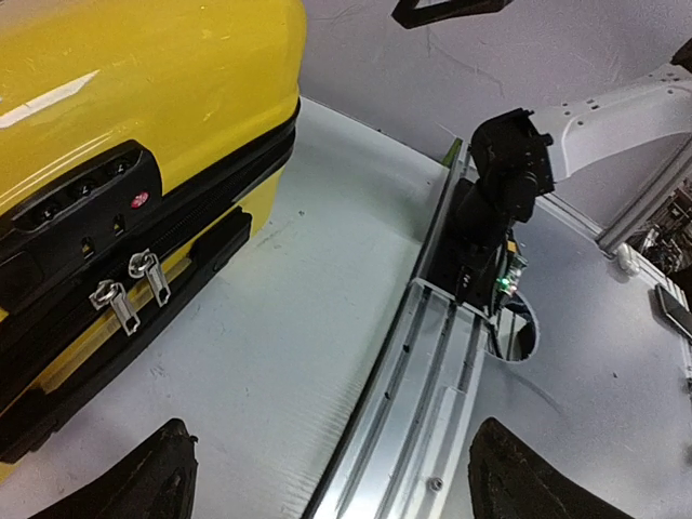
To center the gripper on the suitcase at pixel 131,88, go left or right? left
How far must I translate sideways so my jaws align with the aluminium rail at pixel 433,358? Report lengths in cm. About 8.4 cm to the right, I think.
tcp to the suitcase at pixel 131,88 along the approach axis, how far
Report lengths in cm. Looks like 6.9 cm.
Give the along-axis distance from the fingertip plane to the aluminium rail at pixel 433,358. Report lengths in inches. Estimated 6.9 in.
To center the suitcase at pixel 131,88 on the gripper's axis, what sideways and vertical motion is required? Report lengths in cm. It's 7.6 cm to the left and 9.5 cm up in the gripper's frame.
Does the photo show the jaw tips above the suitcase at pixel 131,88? No.
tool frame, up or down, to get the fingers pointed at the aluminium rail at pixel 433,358 Move down.
